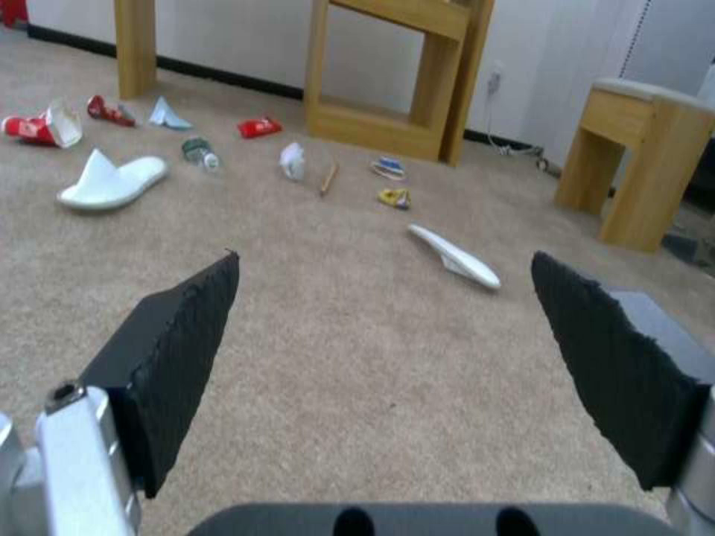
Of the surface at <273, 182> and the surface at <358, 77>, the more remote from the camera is the surface at <358, 77>.
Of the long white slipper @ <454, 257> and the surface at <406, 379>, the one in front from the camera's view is the surface at <406, 379>.
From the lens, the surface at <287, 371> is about 0.497 m away.
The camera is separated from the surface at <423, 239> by 0.882 m.
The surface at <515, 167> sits 1.974 m from the camera.
